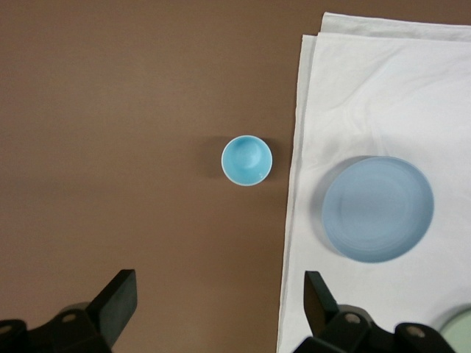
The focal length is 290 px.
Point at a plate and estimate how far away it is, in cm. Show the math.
Location: (378, 204)
Opposite edges: (322, 209), (433, 209)
Apparent span = 433 - 322 = 111 px
True span ≈ 19.7 cm
Distance = focal length × true span / apparent span = 290 × 19.7 / 111 = 51.5 cm
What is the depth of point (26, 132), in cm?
50.5
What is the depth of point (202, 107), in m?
0.495
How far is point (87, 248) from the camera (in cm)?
54.6
